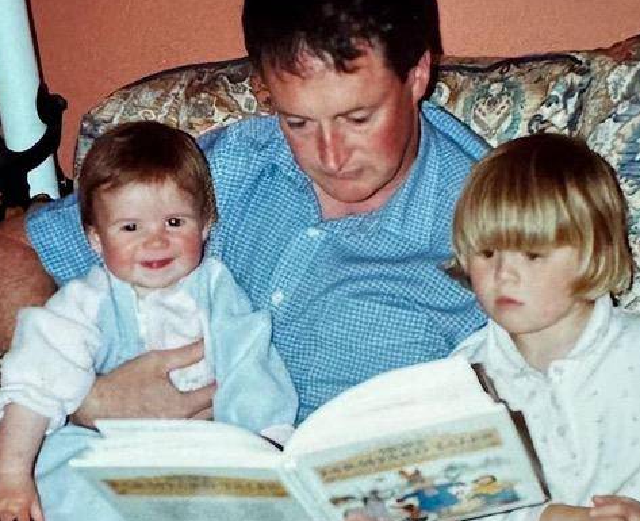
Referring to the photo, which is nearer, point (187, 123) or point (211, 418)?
point (211, 418)

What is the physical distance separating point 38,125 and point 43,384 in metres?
0.76

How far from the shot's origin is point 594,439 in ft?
5.54

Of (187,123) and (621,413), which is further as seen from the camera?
(187,123)

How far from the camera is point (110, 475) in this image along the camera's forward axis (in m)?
1.47

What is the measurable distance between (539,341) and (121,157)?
0.58m

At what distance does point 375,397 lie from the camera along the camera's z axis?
56.7 inches

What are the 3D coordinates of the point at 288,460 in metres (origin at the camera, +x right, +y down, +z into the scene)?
(-0.03, 0.20, 1.39)

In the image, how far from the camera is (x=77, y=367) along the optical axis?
180cm

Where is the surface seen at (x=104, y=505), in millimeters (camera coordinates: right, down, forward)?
(-263, 300, 1678)

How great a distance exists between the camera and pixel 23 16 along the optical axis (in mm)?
2342

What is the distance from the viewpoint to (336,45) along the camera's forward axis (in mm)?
1690

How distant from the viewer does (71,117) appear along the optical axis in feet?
8.84

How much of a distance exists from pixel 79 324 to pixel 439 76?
67 cm

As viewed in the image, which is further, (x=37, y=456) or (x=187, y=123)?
(x=187, y=123)

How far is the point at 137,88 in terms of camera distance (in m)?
2.26

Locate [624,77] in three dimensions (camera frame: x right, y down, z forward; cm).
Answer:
(42, -25, 197)

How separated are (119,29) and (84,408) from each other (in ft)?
3.28

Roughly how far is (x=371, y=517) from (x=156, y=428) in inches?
9.9

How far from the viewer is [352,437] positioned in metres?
1.38

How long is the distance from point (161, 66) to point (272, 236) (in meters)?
0.77
